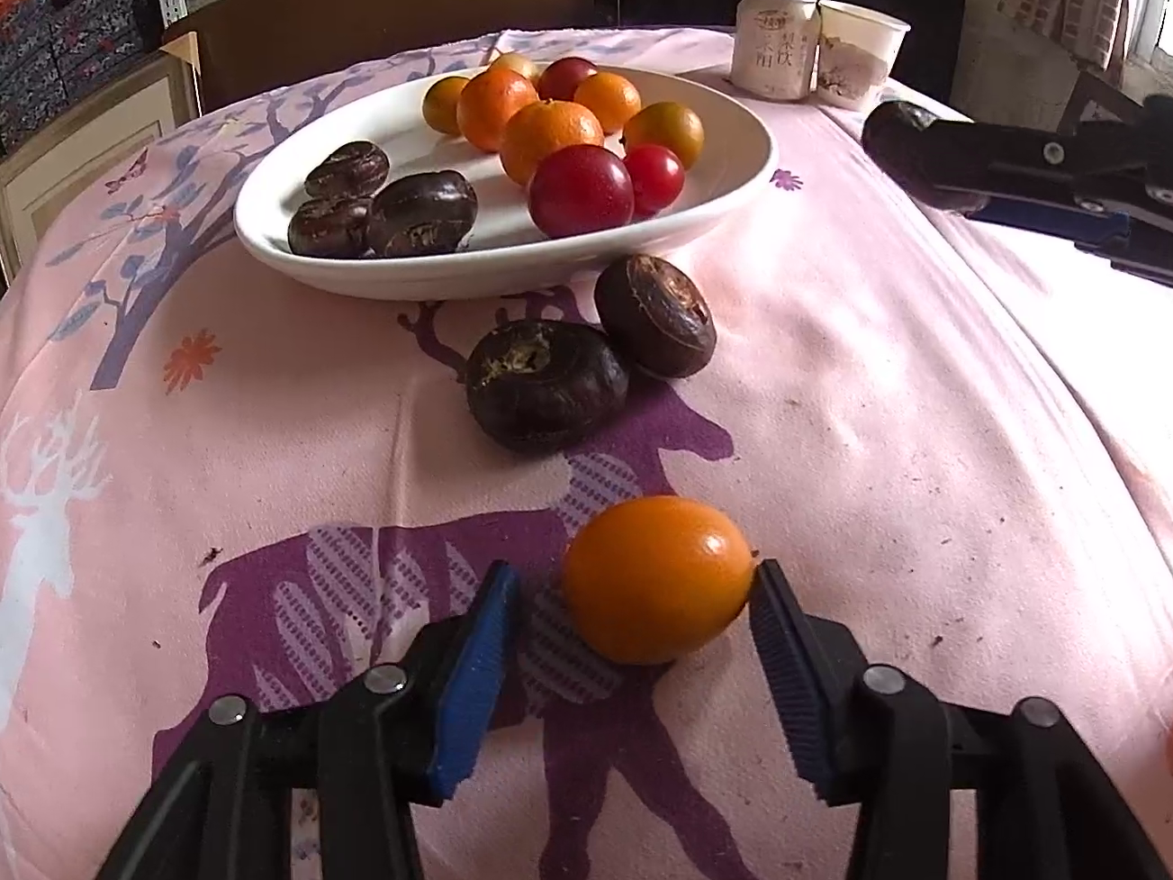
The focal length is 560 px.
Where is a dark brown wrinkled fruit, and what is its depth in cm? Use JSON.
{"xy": [543, 383], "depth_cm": 14.5}
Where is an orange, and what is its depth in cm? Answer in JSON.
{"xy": [658, 574], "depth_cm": 10.2}
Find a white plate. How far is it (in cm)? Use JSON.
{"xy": [508, 257], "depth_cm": 14.8}
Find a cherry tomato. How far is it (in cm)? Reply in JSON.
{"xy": [578, 191], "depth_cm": 17.7}
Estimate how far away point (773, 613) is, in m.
0.099
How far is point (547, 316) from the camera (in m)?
0.190
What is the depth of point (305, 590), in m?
0.124
